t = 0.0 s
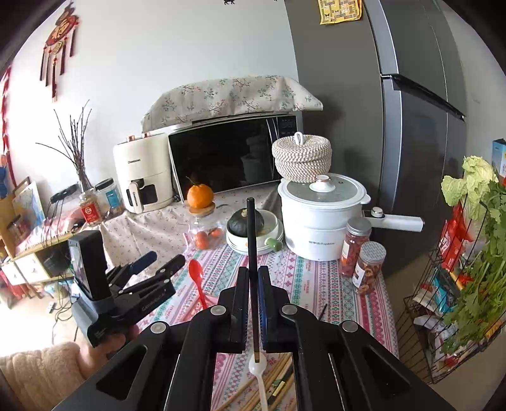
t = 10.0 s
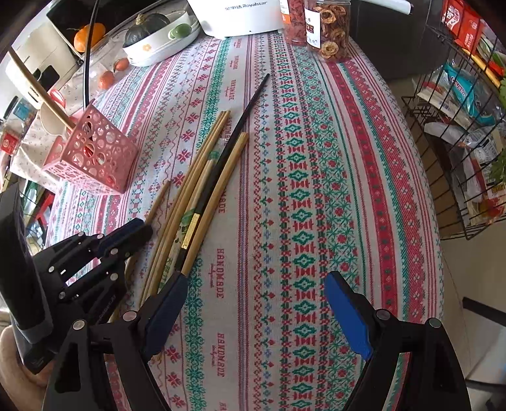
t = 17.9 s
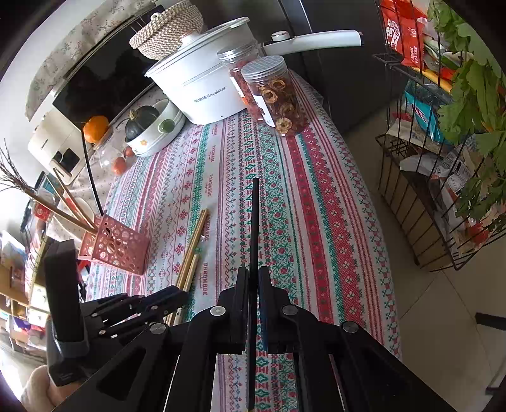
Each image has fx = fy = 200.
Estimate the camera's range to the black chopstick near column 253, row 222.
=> 13.8cm.
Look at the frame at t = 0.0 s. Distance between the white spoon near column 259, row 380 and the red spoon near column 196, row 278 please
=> 22.1cm.
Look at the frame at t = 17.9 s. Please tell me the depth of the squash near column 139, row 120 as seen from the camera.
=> 34.8cm.
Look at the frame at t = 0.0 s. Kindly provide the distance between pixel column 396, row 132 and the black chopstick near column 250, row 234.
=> 54.6cm.
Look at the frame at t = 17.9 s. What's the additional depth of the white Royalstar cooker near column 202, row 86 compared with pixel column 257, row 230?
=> 12.8cm.
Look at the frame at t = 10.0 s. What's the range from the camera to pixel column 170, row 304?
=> 8.4cm.
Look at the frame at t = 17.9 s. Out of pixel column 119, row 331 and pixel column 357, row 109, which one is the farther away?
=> Pixel column 357, row 109.
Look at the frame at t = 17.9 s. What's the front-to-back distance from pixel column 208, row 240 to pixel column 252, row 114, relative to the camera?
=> 5.3cm.
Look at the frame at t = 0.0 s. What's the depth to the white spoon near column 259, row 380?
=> 25.9cm.
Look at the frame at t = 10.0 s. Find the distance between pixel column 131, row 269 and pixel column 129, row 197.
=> 8.2cm.
